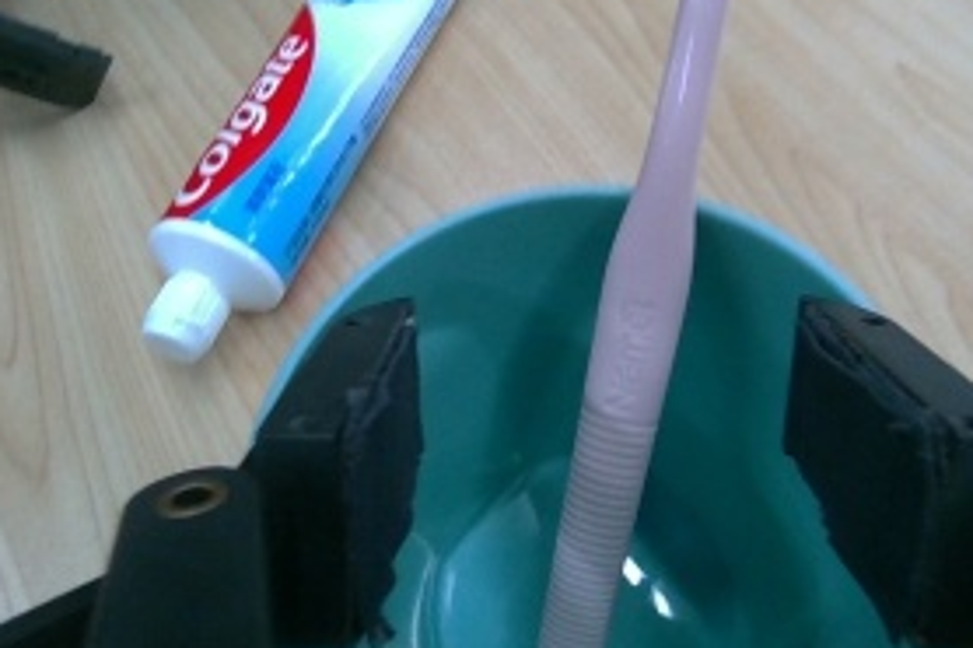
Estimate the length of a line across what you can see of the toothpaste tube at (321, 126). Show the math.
Actual size: about 3.9 cm
Endpoints: (252, 81), (367, 156)
Apparent size = sqrt((367 - 252)^2 + (156 - 81)^2) = 137 px
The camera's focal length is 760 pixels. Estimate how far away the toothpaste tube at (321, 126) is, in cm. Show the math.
Depth = focal length * actual size / apparent size = 760 * 3.9 / 137 = 21.6 cm
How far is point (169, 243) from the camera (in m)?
0.197
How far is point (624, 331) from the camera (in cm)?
11.2
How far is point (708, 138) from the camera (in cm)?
24.6
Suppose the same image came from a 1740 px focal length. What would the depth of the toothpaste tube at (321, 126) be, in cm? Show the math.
Depth = focal length * actual size / apparent size = 1740 * 3.9 / 137 = 49.5 cm
